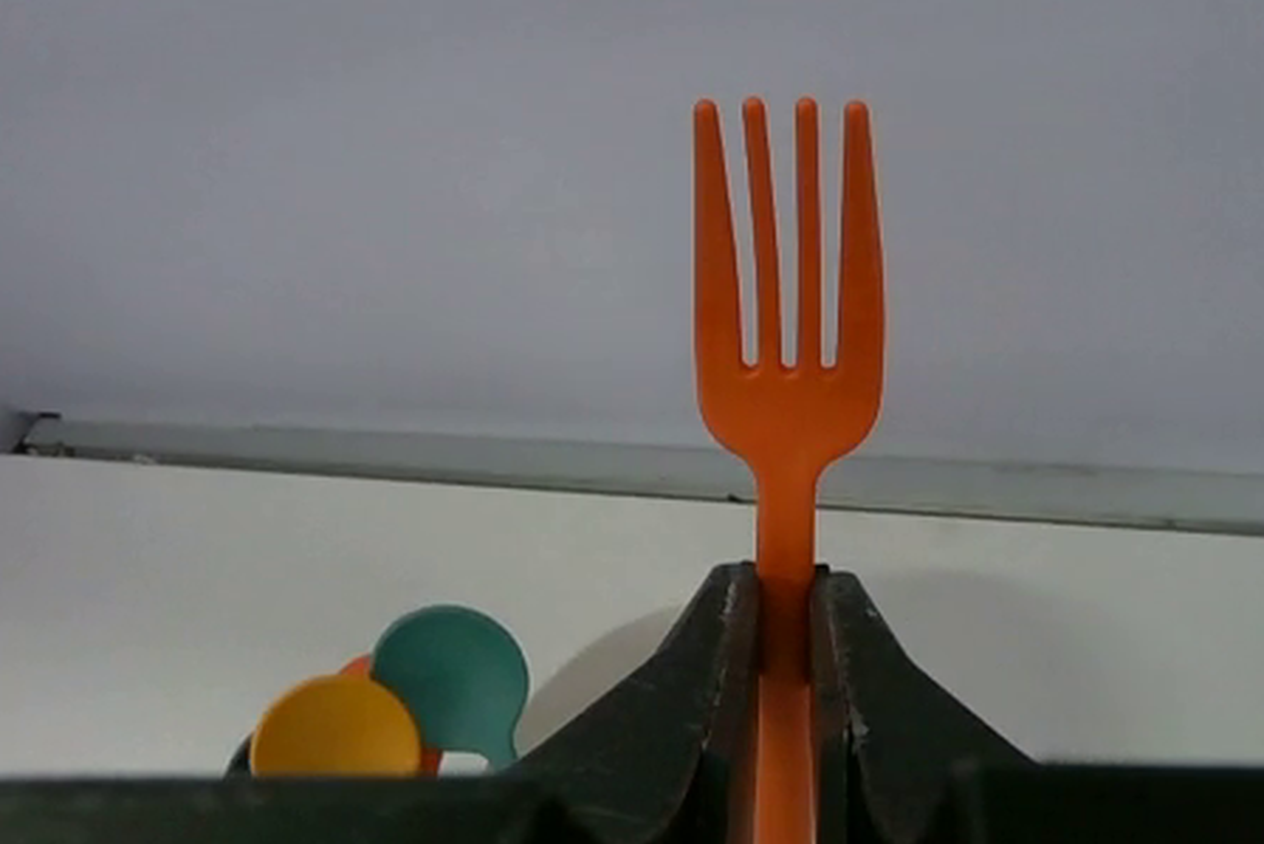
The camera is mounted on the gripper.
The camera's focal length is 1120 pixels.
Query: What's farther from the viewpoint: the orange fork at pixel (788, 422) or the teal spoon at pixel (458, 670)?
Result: The teal spoon.
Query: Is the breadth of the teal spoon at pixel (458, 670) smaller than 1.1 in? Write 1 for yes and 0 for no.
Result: 0
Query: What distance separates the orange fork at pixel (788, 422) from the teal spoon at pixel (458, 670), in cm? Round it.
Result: Roughly 21 cm.
